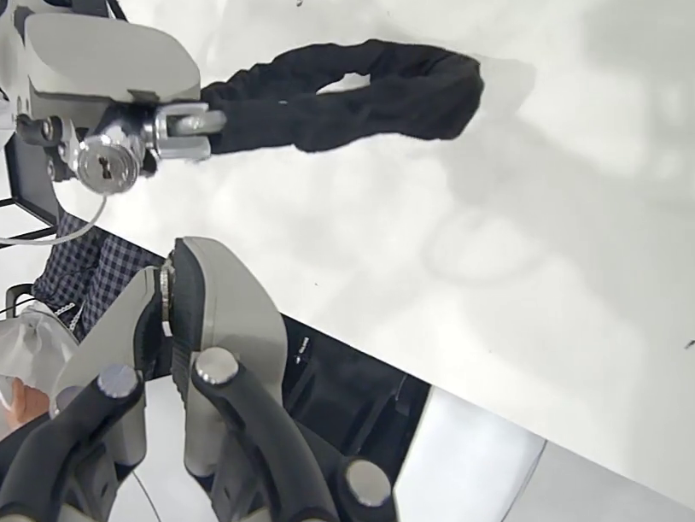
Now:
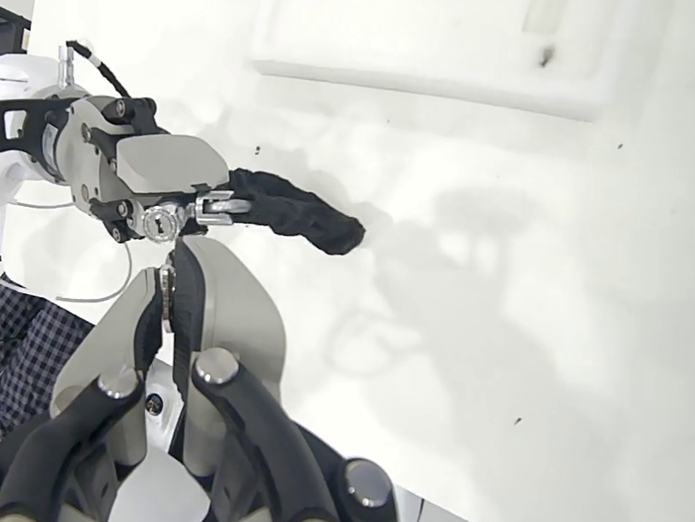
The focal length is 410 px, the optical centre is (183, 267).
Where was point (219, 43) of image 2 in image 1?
out of view
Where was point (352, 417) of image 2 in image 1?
[452, 341]
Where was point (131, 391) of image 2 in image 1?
on the gripper
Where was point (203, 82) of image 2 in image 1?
out of view
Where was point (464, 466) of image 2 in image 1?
[609, 402]
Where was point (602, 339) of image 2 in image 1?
out of view
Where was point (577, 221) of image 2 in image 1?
out of view
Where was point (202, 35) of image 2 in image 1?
out of view
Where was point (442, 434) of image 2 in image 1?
[580, 363]
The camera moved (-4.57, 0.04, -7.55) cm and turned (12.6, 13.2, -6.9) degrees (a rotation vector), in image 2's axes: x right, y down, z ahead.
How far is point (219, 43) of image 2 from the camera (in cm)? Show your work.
In image 1: out of view, so can't triangulate
Depth ≈ 48.1 cm
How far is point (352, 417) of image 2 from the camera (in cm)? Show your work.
In image 1: (452, 341)
Lens distortion: too large to triangulate
Depth ≈ 41.7 cm
